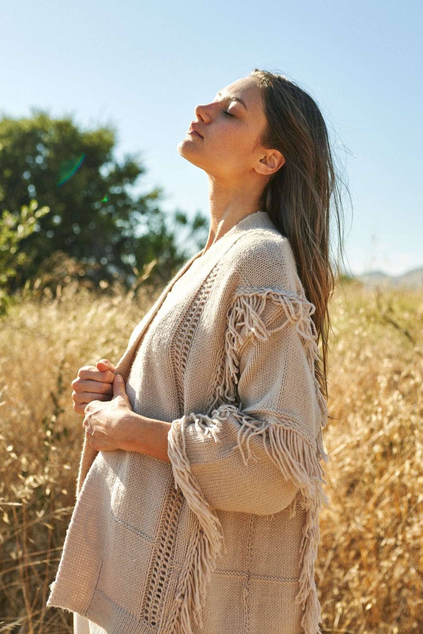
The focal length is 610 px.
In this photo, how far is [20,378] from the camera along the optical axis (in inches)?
121

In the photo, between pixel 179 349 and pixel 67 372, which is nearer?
pixel 179 349

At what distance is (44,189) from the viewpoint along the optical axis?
37.6 ft

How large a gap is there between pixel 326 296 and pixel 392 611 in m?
1.55

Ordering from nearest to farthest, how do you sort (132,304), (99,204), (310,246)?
(310,246) < (132,304) < (99,204)

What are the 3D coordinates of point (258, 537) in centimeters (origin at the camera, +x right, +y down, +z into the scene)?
(10, 46, 127)

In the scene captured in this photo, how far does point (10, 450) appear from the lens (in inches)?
83.4

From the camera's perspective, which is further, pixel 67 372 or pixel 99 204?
pixel 99 204

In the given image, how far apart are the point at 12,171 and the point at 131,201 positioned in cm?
225

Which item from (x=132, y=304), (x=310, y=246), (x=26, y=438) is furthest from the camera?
(x=132, y=304)

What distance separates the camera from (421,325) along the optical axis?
12.6 ft

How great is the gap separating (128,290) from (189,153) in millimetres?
7585

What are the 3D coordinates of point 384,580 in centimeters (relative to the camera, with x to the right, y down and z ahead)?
(67, 102, 235)

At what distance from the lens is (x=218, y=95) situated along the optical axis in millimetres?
1575

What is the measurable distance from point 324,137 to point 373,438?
4.10 ft

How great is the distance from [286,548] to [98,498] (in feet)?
1.45

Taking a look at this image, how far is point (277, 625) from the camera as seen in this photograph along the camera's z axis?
126 cm

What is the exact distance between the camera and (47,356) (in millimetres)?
3176

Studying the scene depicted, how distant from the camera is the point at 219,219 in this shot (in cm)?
156

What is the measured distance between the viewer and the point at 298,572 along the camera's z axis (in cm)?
129

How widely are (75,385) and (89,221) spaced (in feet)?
33.4

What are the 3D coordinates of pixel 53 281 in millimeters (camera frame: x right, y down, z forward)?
(-1904, -433, 7371)

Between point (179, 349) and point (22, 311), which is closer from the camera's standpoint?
point (179, 349)
